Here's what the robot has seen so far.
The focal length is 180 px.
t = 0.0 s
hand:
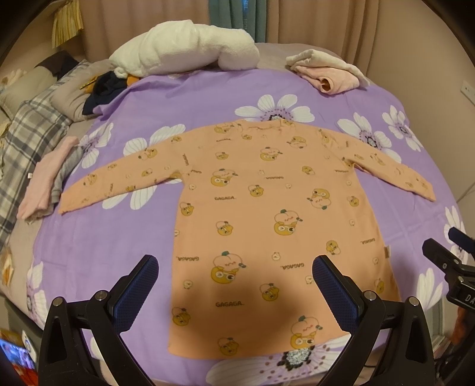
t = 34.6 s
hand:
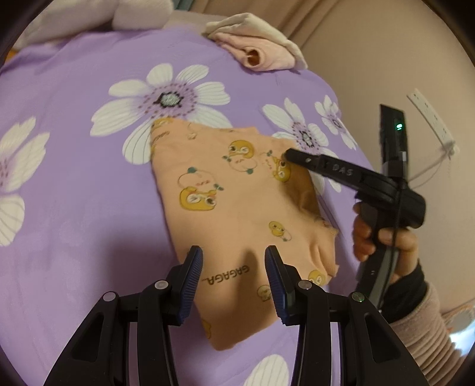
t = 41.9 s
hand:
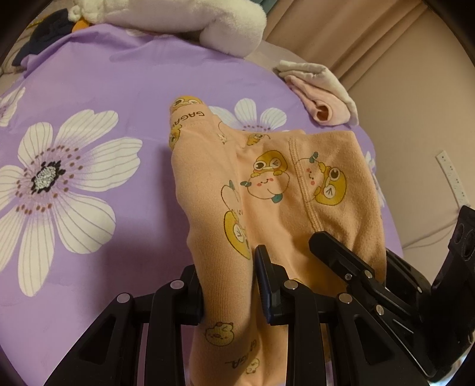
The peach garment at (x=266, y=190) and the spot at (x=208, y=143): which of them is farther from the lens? The peach garment at (x=266, y=190).
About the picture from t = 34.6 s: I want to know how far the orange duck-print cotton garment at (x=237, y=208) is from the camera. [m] Roughly 0.18 m.
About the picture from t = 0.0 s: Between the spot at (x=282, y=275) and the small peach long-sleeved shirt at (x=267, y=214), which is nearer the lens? The spot at (x=282, y=275).
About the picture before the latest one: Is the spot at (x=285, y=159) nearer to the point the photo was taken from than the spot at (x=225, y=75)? Yes.
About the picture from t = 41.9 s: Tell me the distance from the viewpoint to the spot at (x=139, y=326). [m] Roughly 0.06 m.
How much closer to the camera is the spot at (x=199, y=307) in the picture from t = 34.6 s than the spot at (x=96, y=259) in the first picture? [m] 0.13 m.
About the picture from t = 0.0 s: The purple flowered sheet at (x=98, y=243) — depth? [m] Roughly 0.26 m.
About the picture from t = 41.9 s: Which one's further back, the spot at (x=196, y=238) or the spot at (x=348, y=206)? The spot at (x=348, y=206).
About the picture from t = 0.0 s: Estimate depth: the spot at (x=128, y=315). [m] Roughly 0.06 m.
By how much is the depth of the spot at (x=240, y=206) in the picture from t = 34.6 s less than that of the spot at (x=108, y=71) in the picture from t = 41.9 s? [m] 0.04 m.
